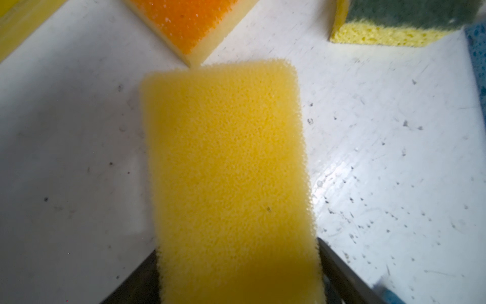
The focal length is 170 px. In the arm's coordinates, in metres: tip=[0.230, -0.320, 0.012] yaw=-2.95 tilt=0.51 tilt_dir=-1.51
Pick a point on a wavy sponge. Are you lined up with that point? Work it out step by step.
Wavy sponge: pixel (400, 22)
Spot straight below the gripper: (241, 241)
Gap right in the image ≈ 0.080 m
Gap up in the image ≈ 0.109 m
Image right, in the arm's axes = (cos(yaw), sin(yaw)) = (cos(-2.95), sin(-2.95)) = (-0.982, -0.190)
Image up, in the arm's axes = (-sin(yaw), cos(yaw)) = (0.190, -0.982)
Move = gap right * image right + gap up * image up = 0.080 * (-0.982, -0.190) + 0.109 * (0.190, -0.982) = (-0.058, -0.122) m
New position = tip + move = (0.230, -0.320) + (-0.058, -0.122) = (0.172, -0.442) m
Length of the move = sqrt((-0.058)^2 + (-0.122)^2) = 0.135 m
Lined up (within 0.02 m)? 0.135 >= 0.02, so no
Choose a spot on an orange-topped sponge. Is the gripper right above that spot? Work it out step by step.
Orange-topped sponge: pixel (193, 24)
Spot straight below the gripper: (241, 241)
Gap right in the image ≈ -0.024 m
Gap up in the image ≈ 0.106 m
Image right, in the arm's axes = (cos(yaw), sin(yaw)) = (cos(-2.95), sin(-2.95)) = (-0.982, -0.190)
Image up, in the arm's axes = (-sin(yaw), cos(yaw)) = (0.190, -0.982)
Move = gap right * image right + gap up * image up = -0.024 * (-0.982, -0.190) + 0.106 * (0.190, -0.982) = (0.044, -0.100) m
New position = tip + move = (0.230, -0.320) + (0.044, -0.100) = (0.274, -0.420) m
Length of the move = sqrt(0.044^2 + (-0.100)^2) = 0.109 m
Lined up (within 0.02 m)? 0.109 >= 0.02, so no
